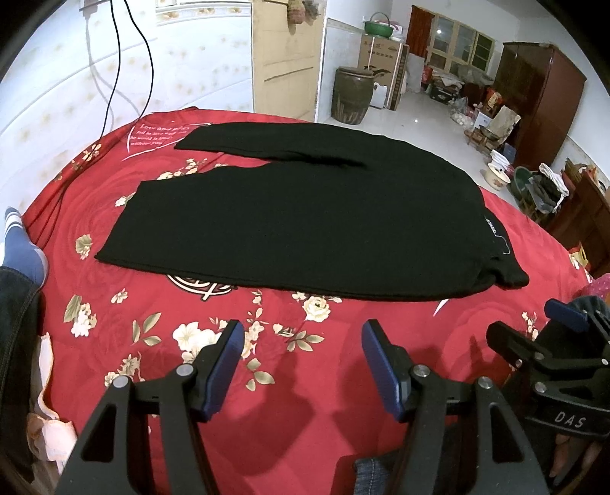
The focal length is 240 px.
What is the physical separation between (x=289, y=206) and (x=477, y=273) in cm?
24.5

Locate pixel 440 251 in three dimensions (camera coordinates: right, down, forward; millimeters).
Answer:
(166, -12, 244)

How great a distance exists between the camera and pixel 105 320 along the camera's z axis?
0.612 ft

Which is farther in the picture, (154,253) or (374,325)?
(154,253)

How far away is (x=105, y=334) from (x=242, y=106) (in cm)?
93.1

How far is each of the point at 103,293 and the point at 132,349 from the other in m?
0.09

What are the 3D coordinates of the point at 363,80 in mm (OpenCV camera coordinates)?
(481, -1401, 1362)

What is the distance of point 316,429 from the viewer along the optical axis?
0.515 ft

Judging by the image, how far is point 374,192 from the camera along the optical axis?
29.2 centimetres

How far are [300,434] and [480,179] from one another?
2.23 metres

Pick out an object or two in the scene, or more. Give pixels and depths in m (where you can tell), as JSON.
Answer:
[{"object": "wooden wardrobe", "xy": [541, 99]}, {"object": "ceramic jar", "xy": [353, 95], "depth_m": 1.486}, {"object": "cable", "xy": [119, 68]}, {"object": "red floral bedspread", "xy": [313, 385], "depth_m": 0.179}]

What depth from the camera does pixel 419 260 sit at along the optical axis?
0.784ft

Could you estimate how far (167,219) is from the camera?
26.0 cm

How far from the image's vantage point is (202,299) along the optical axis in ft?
0.70

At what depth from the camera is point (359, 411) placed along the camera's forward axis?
0.544ft

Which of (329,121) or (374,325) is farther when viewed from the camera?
(329,121)

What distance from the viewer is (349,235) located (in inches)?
10.01
